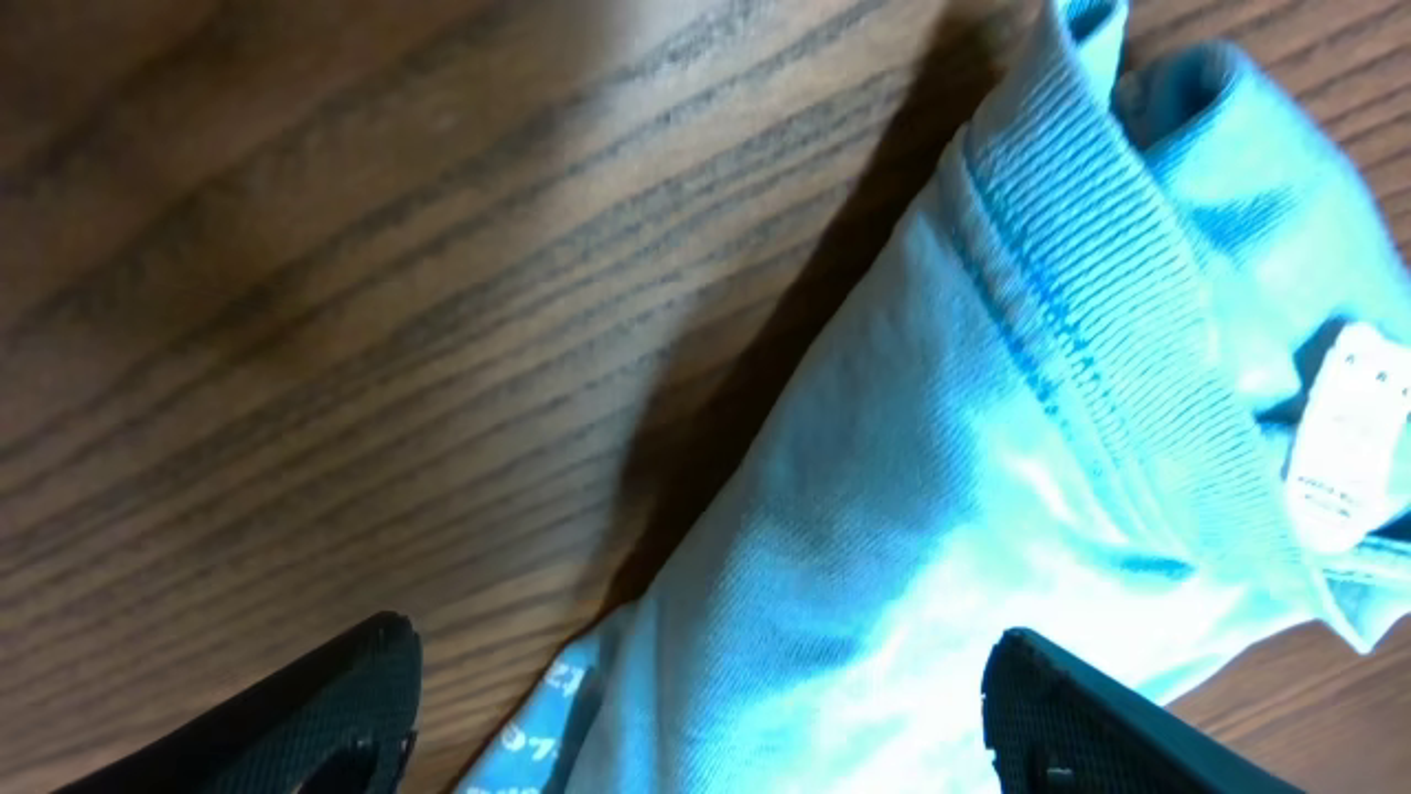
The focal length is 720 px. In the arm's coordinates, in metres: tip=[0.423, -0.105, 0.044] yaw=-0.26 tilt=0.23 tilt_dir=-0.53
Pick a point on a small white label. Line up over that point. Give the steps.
Small white label: pixel (1359, 395)
Spot straight below the gripper: (647, 447)
Error right in the picture ≈ 0.111 m
Error up in the picture ≈ 0.021 m
Picture right, in the arm's axes = (cos(yaw), sin(yaw)) = (cos(-0.26), sin(-0.26)) = (0.966, -0.257)
Picture up, in the arm's axes = (-sin(yaw), cos(yaw)) = (0.257, 0.966)
Move = error right * picture right + error up * picture up = 0.111 * (0.966, -0.257) + 0.021 * (0.257, 0.966) = (0.113, -0.008) m
Target = tip + move = (0.423, -0.105) + (0.113, -0.008) = (0.536, -0.113) m
Length of the move = sqrt(0.113^2 + (-0.008)^2) = 0.113 m
Lined up before moving (within 0.02 m)? 0.113 >= 0.02, so no
